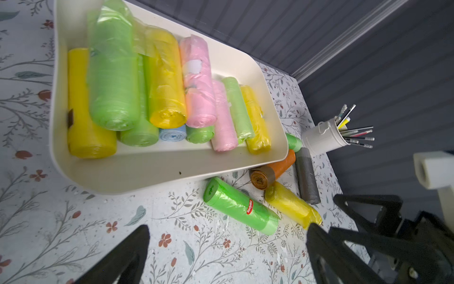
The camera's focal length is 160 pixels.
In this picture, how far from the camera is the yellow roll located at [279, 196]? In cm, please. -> 33 cm
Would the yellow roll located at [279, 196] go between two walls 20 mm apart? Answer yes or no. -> no
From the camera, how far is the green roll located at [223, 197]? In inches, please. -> 10 in
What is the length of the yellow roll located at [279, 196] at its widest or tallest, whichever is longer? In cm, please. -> 13 cm
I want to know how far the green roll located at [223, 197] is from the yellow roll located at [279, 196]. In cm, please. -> 14 cm
